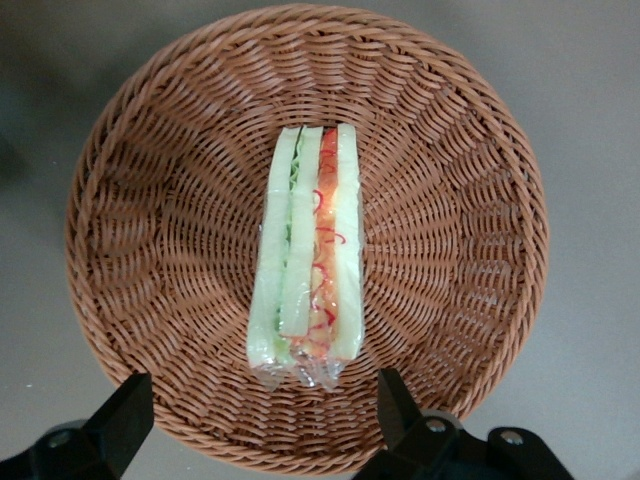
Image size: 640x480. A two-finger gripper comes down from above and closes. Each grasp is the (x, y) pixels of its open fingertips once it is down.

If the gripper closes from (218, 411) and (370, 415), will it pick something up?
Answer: No

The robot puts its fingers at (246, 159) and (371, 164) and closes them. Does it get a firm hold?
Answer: No

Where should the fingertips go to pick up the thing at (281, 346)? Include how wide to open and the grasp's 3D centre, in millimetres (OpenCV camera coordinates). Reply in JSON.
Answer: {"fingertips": [[221, 277], [394, 289]], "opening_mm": 86, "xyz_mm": [-7, 19, 191]}

